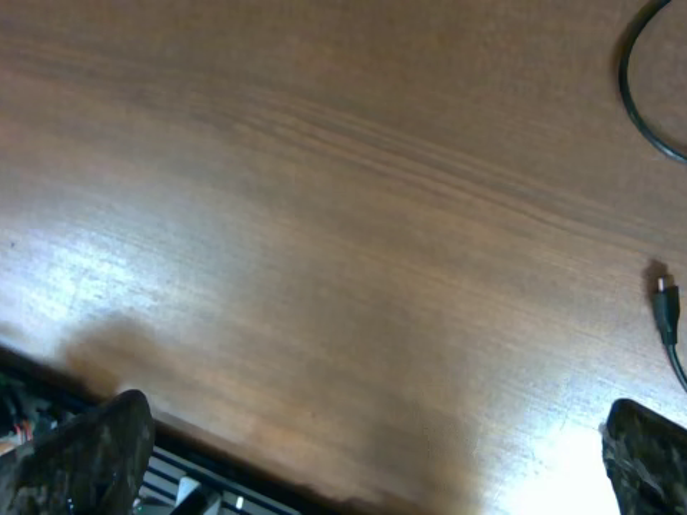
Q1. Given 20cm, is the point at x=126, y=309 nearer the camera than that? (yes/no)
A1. No

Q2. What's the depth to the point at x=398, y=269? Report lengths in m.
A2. It's 0.388m away.

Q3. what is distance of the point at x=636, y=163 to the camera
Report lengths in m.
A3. Depth: 0.316m.

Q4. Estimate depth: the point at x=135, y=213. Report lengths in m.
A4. Its depth is about 0.463m.

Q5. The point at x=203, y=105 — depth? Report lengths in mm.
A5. It's roughly 419mm from the lens.

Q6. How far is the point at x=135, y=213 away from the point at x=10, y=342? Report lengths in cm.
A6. approx 23.7cm

